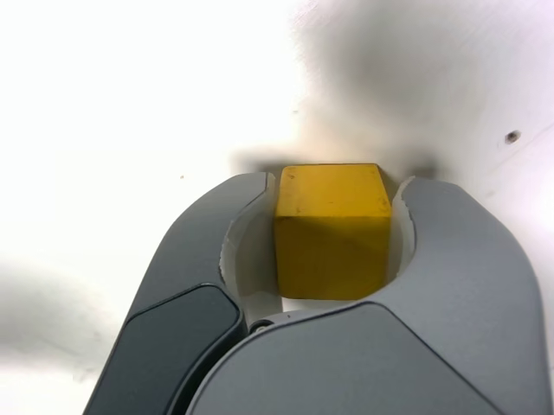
- How long would a straight line from the yellow cube at (333, 228) to the point at (514, 200) be? Tell me briefly.
- Close to 90 millimetres.
- Please report the distance between the lens and the yellow cube at (333, 228). Answer in a sentence.
- That's 113 millimetres.
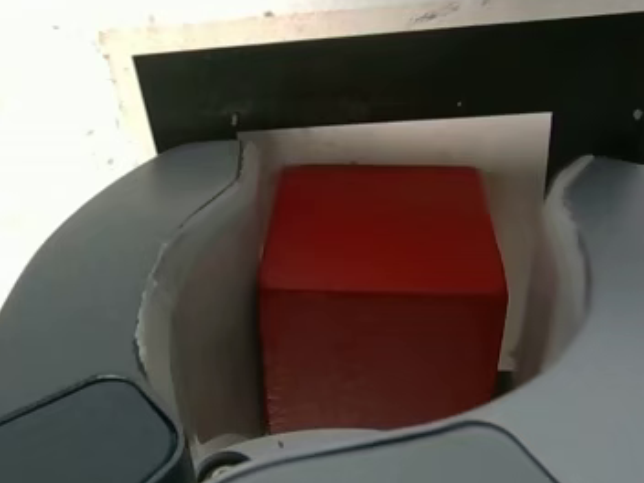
- How long would a straight line from the point at (33, 185) to the red cube at (385, 279) be? Tell me briefly.
- Close to 87 millimetres.
- Please report the distance between the lens and the red cube at (385, 279). Answer in a sentence.
- That's 118 millimetres.
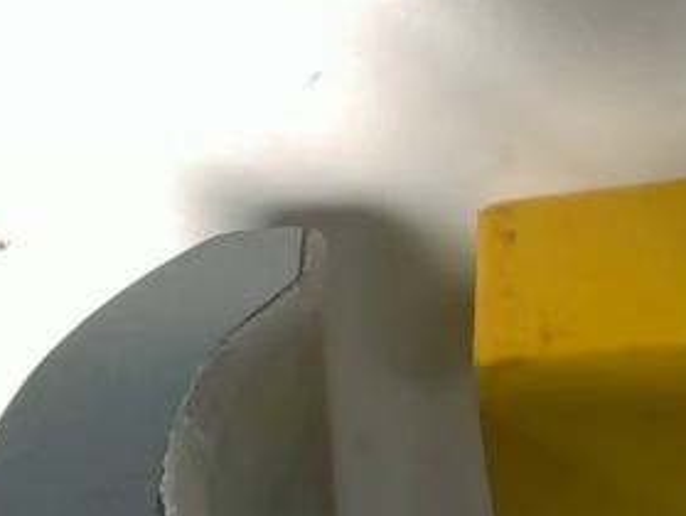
- How long would a straight line from the yellow cube at (665, 379) to the point at (330, 124) be? Tell me briefly.
- Close to 61 millimetres.
- Please report the distance between the lens and the yellow cube at (665, 379). Answer in a sentence.
- That's 108 millimetres.
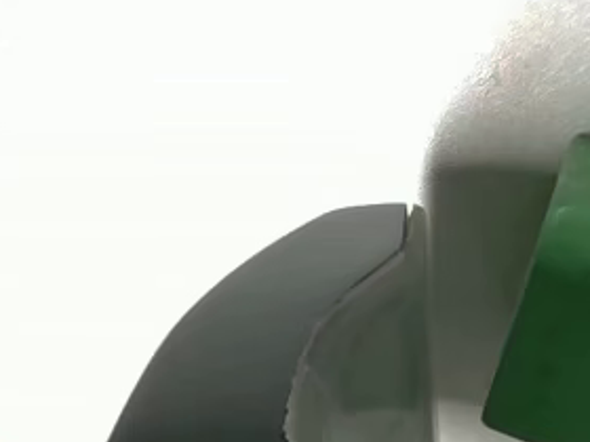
- How long would a straight line from the point at (367, 64) to the point at (359, 11) be? Tell me briefly.
- Close to 9 millimetres.
- Please report the distance between the lens and the point at (148, 390). Answer in a sentence.
- That's 88 millimetres.
